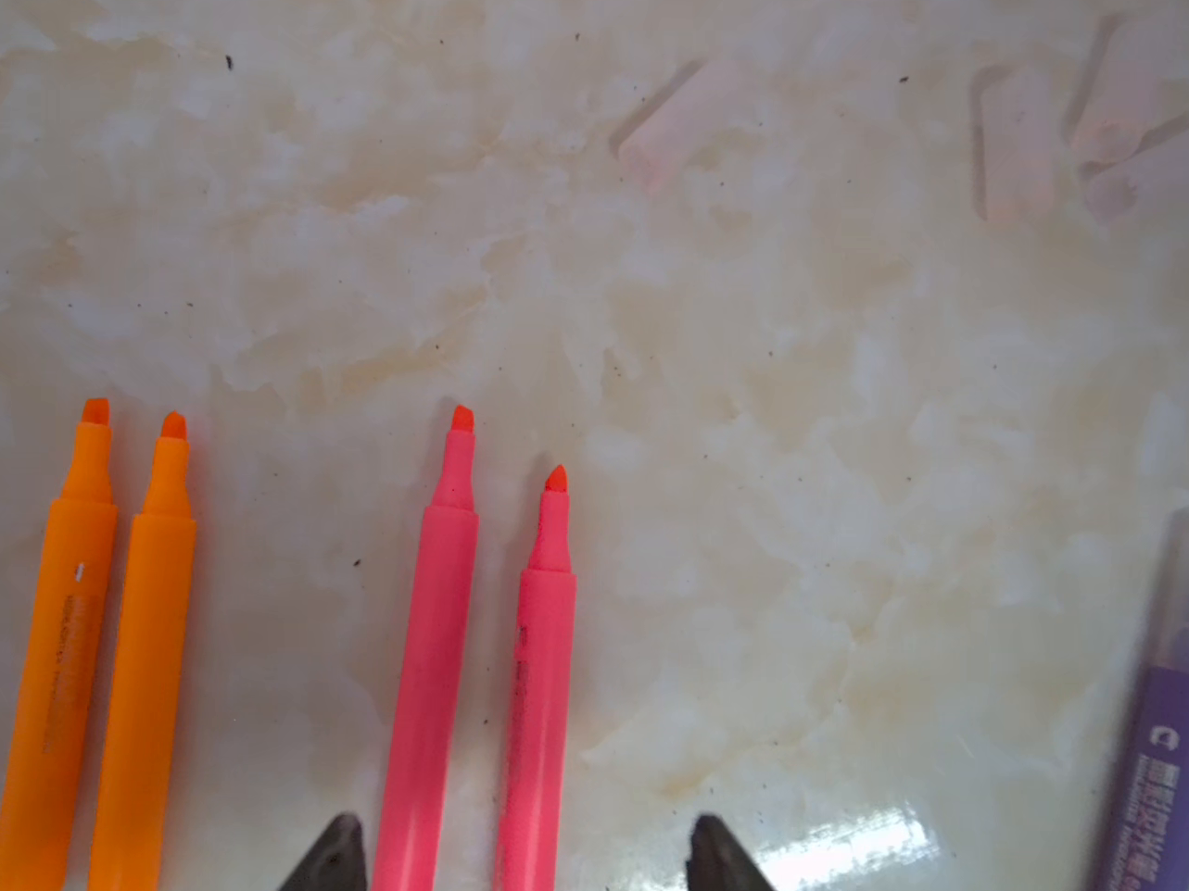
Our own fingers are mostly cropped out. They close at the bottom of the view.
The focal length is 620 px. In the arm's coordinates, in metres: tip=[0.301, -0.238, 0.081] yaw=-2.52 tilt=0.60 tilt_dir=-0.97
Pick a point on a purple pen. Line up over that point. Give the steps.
Purple pen: at (1159, 796)
Where the gripper would land: (511, 748)
Offset right in the picture ≈ 0.165 m
Offset up in the picture ≈ -0.011 m
Picture right, in the arm's axes = (cos(yaw), sin(yaw)) = (cos(-2.52), sin(-2.52)) = (-0.813, -0.582)
Picture up, in the arm's axes = (-sin(yaw), cos(yaw)) = (0.582, -0.813)
Move = offset right × picture right + offset up × picture up = 0.165 × (-0.813, -0.582) + (-0.011) × (0.582, -0.813) = (-0.141, -0.087) m
Target = tip + move = (0.301, -0.238) + (-0.141, -0.087) = (0.160, -0.325) m
Length of the move = √((-0.141)² + (-0.087)²) = 0.166 m
Already lined up (within 0.02 m)? 0.166 ≥ 0.02, so no
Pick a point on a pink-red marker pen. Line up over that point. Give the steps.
Pink-red marker pen: at (548, 580)
Where the gripper would land: (511, 748)
Offset right in the picture ≈ 0.009 m
Offset up in the picture ≈ 0.039 m
Picture right, in the arm's axes = (cos(yaw), sin(yaw)) = (cos(-2.52), sin(-2.52)) = (-0.813, -0.582)
Picture up, in the arm's axes = (-sin(yaw), cos(yaw)) = (0.582, -0.813)
Move = offset right × picture right + offset up × picture up = 0.009 × (-0.813, -0.582) + 0.039 × (0.582, -0.813) = (0.015, -0.037) m
Target = tip + move = (0.301, -0.238) + (0.015, -0.037) = (0.316, -0.275) m
Length of the move = √(0.015² + (-0.037)²) = 0.040 m
Already lined up (within 0.02 m)? 0.040 ≥ 0.02, so no
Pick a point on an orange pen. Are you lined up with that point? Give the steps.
Orange pen: at (165, 530)
Where the gripper would land: (511, 748)
Offset right in the picture ≈ -0.089 m
Offset up in the picture ≈ 0.051 m
Picture right, in the arm's axes = (cos(yaw), sin(yaw)) = (cos(-2.52), sin(-2.52)) = (-0.813, -0.582)
Picture up, in the arm's axes = (-sin(yaw), cos(yaw)) = (0.582, -0.813)
Move = offset right × picture right + offset up × picture up = -0.089 × (-0.813, -0.582) + 0.051 × (0.582, -0.813) = (0.102, 0.010) m
Target = tip + move = (0.301, -0.238) + (0.102, 0.010) = (0.403, -0.228) m
Length of the move = √(0.102² + 0.010²) = 0.102 m
Lined up (within 0.02 m)? 0.102 ≥ 0.02, so no
